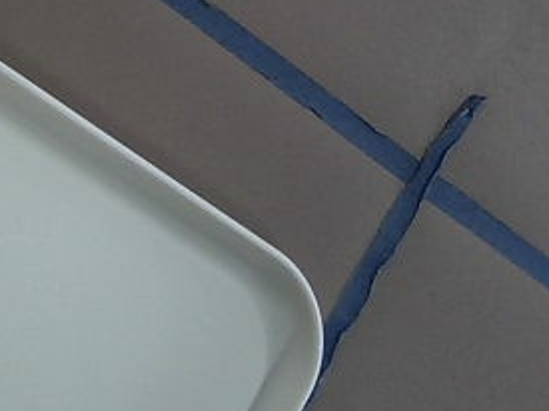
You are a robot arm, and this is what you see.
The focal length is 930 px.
nearer the camera? the spot at pixel [522, 24] or the spot at pixel [50, 378]
=> It looks like the spot at pixel [50, 378] is nearer.
Along the viewing direction, how far away is the spot at pixel [306, 228]?
=> Approximately 32.5cm.
If you measured straight from the spot at pixel [542, 192] to the spot at pixel [50, 378] with a ruler, what would you get?
=> Somewhere around 19.3cm.
Estimate the distance between the camera and the spot at pixel [304, 50].
=> Looks like 32.3cm.
how about the spot at pixel [542, 192], is it farther than 23cm from the camera
Return a boolean.
=> True
How far are the spot at pixel [320, 264] and the spot at pixel [306, 228] from each other?
=> Around 1.3cm, point to point.
Along the viewing direction, how far away is the spot at pixel [372, 98]?
=> I'd say 33.4cm.
Camera-to-spot at pixel [320, 264] range?
=> 32.7cm or so.
